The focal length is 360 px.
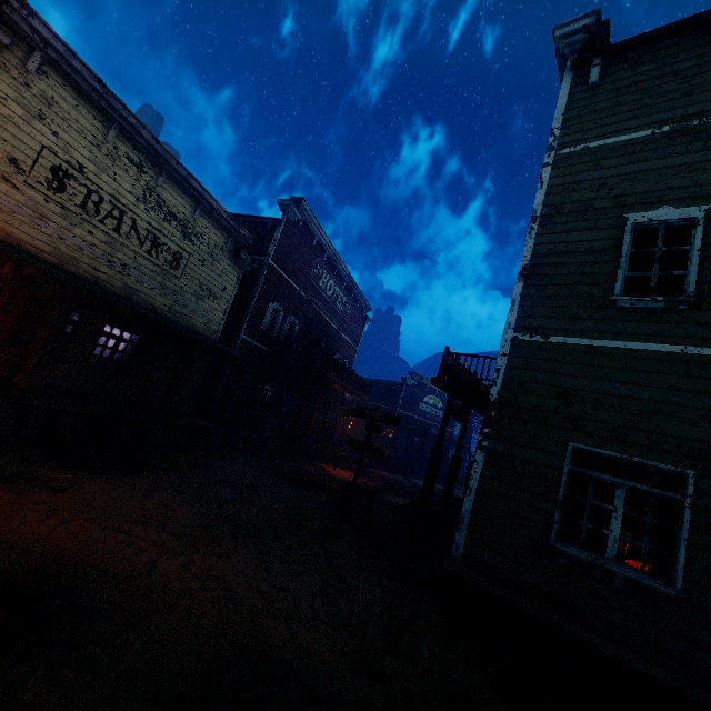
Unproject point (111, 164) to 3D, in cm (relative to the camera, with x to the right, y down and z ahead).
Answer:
(-682, -533, 995)

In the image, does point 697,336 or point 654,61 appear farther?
point 654,61

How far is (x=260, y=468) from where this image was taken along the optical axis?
13.6 meters

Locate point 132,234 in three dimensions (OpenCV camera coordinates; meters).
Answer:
(-6.84, -3.70, 10.92)

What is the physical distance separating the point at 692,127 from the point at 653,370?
4279mm

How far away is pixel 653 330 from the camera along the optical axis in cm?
532

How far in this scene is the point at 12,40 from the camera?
7.41 meters

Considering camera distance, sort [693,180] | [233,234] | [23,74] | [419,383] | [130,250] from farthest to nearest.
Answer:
1. [419,383]
2. [233,234]
3. [130,250]
4. [23,74]
5. [693,180]

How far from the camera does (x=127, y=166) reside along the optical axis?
1034 centimetres

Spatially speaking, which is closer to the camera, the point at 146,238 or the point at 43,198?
the point at 43,198

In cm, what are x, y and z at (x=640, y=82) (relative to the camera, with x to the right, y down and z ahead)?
(536, -513, 668)

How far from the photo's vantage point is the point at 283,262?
18.8m

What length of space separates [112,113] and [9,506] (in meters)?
9.75

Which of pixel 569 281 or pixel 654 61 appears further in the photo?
pixel 654 61

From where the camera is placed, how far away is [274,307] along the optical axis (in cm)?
1892

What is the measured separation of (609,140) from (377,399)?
30130 millimetres

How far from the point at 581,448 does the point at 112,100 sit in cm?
1330

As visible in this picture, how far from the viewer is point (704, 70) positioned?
608cm

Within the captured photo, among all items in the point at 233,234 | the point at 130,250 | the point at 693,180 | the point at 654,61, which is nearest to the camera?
the point at 693,180

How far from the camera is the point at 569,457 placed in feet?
17.7

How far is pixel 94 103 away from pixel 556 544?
13.9 meters

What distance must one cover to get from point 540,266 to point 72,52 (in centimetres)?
1153

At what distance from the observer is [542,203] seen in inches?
276
